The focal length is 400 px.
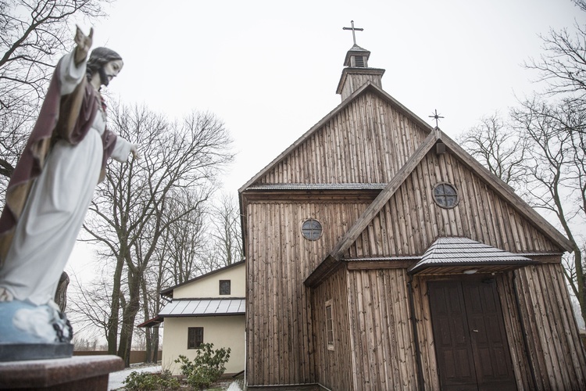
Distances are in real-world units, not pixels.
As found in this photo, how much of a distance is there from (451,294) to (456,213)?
2.09 metres

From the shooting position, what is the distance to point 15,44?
9.87 m

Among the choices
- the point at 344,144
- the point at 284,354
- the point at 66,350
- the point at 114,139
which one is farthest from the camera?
the point at 344,144

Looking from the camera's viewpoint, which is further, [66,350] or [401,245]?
[401,245]

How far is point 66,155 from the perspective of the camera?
114 inches

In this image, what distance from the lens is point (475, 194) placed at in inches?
404

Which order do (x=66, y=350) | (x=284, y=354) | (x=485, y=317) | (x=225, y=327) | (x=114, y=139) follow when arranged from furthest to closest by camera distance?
(x=225, y=327) → (x=284, y=354) → (x=485, y=317) → (x=114, y=139) → (x=66, y=350)

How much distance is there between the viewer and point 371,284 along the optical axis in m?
9.09

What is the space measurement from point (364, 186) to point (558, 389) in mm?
7488

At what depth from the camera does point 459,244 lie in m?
9.34

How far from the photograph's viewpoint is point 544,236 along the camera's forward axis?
32.9 ft

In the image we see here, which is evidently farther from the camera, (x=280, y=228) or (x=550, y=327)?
(x=280, y=228)

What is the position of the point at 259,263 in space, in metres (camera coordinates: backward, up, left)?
(-12.59, -2.13, 1.07)

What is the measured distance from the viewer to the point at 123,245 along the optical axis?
19.4 metres

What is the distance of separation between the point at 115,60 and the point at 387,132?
12.6 meters

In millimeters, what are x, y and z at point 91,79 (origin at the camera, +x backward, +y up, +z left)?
(-3242, 940, 1631)

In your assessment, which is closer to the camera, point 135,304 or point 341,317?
point 341,317

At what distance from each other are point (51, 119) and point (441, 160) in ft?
31.2

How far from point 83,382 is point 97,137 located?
1764mm

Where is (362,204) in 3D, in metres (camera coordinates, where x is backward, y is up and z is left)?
(-13.53, -0.30, -2.37)

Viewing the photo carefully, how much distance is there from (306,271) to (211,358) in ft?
18.8

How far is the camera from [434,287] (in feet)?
30.3

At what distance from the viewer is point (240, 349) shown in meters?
18.2
